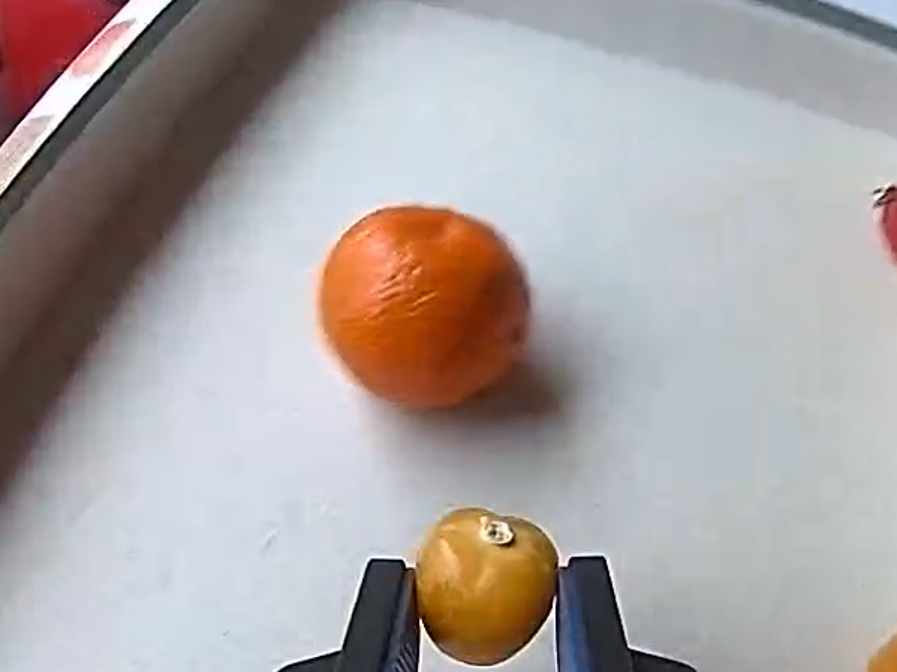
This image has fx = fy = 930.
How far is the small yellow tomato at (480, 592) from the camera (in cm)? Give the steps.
Real size ~ 2.0 cm
Edge pixels: (463, 661), (500, 513)
Apparent size = sqrt((500 - 463)**2 + (661 - 513)**2) = 153 px
Depth = focal length * real size / apparent size = 930 * 2.0 / 153 = 12.2 cm
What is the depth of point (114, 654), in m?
0.145
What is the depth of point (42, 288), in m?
0.182
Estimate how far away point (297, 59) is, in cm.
24.1
